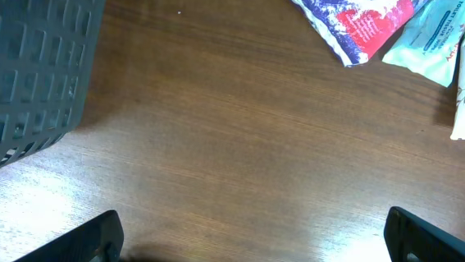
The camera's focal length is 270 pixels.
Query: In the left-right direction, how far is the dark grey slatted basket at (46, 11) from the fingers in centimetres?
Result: 18.1 left
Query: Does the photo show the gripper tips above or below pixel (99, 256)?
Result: above
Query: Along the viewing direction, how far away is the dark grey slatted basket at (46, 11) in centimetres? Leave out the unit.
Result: 22.9
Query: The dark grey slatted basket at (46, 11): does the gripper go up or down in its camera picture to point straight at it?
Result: up
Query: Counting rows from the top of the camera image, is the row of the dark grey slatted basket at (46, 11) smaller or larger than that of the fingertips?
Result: smaller
